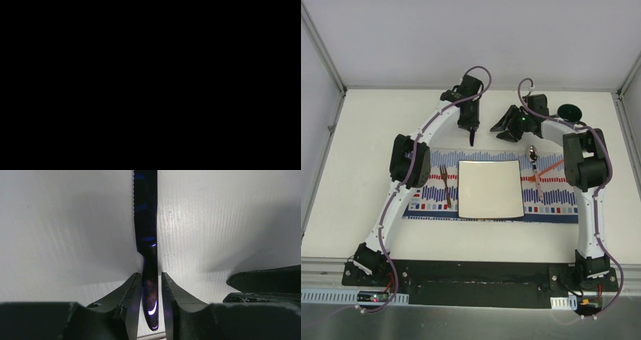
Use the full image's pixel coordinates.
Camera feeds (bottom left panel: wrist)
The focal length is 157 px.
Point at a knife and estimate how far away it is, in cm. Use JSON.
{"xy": [145, 212], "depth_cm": 12.9}
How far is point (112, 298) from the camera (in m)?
0.08
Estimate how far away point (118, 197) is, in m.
0.13
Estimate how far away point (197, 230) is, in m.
0.15
